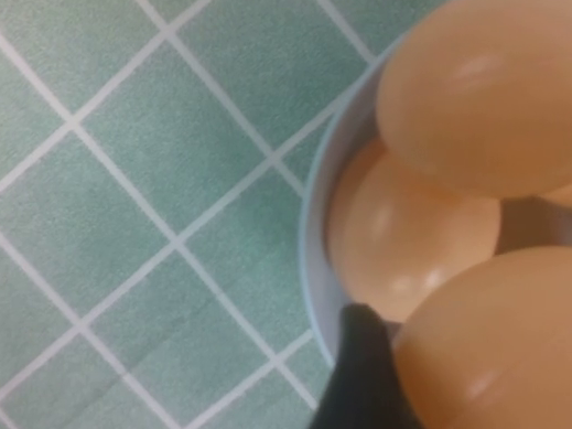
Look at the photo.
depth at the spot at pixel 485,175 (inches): 5.3
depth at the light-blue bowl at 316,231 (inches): 6.5
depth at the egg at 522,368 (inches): 3.8
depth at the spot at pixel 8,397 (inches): 8.3
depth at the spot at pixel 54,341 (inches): 8.2
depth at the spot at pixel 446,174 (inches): 5.4
